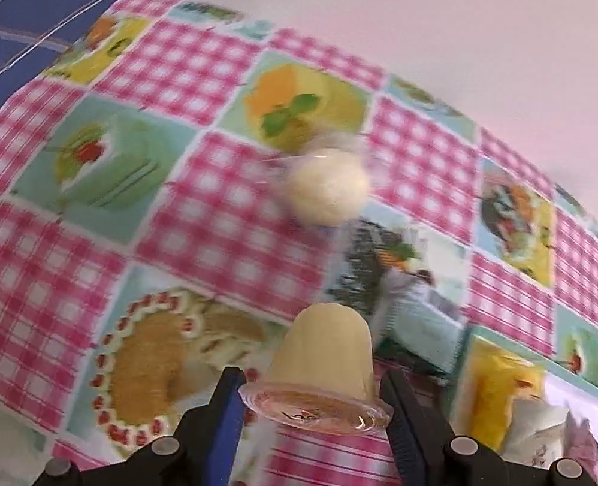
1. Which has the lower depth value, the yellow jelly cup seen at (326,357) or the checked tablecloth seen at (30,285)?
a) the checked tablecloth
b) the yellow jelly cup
b) the yellow jelly cup
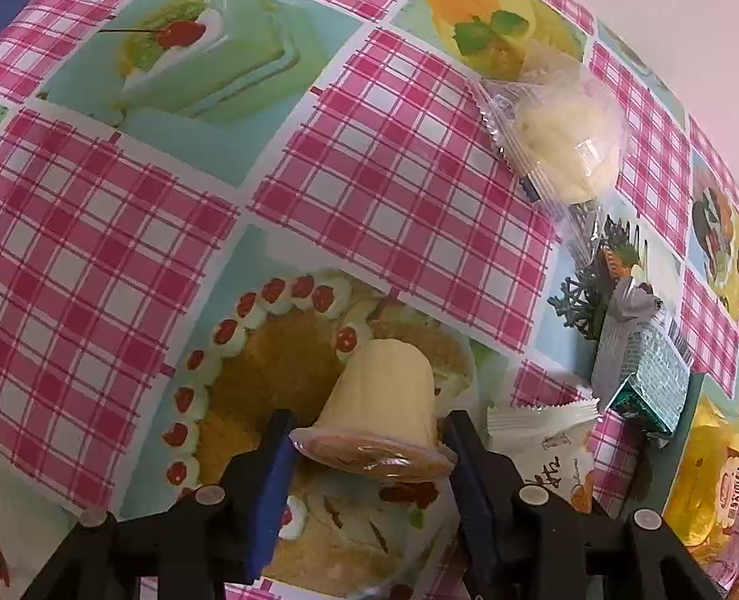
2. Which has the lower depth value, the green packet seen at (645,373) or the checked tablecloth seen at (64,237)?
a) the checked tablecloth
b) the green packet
a) the checked tablecloth
